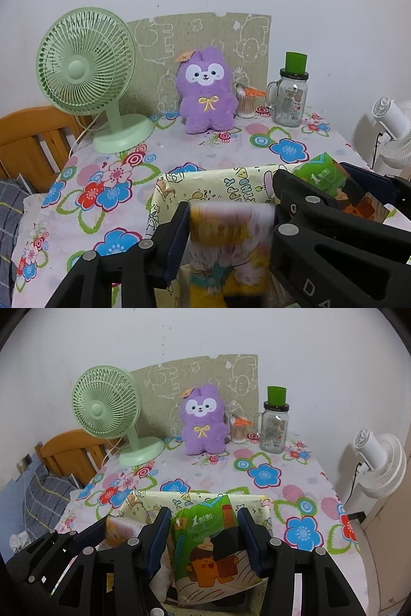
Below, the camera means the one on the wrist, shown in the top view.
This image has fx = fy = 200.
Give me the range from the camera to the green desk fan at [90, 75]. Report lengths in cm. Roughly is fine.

26 centimetres

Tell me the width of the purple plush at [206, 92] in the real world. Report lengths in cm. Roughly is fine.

13 centimetres

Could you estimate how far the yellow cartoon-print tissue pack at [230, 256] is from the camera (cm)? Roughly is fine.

10 centimetres

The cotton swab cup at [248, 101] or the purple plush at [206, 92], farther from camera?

The cotton swab cup

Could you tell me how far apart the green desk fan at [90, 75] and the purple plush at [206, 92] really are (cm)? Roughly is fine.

25 centimetres

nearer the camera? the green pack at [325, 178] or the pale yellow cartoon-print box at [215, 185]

The green pack

